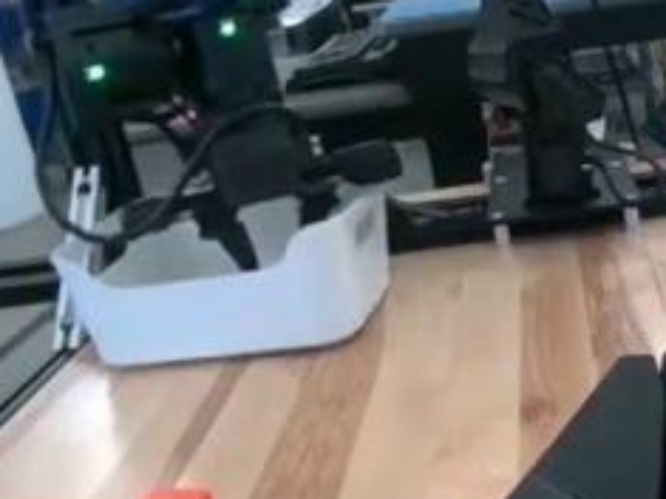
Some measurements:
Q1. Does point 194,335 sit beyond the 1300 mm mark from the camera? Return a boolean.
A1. False

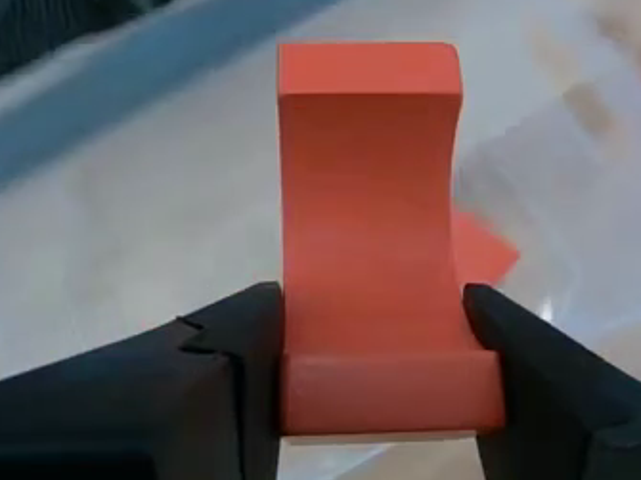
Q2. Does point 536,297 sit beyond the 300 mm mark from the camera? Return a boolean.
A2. False

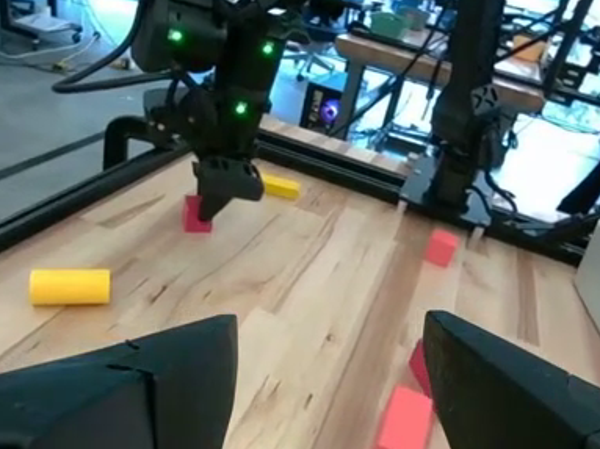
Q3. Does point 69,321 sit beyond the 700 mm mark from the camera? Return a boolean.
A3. False

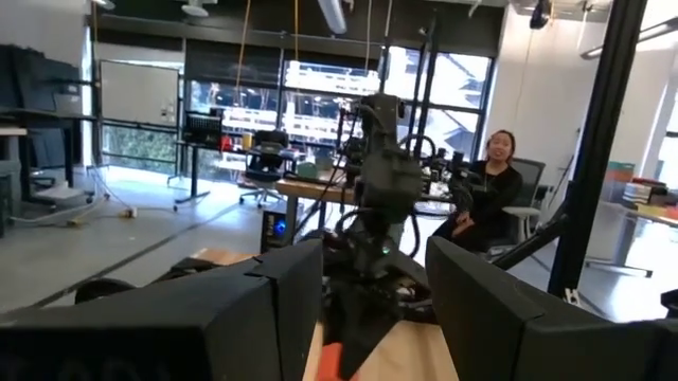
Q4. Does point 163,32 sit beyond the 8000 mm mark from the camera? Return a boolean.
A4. False

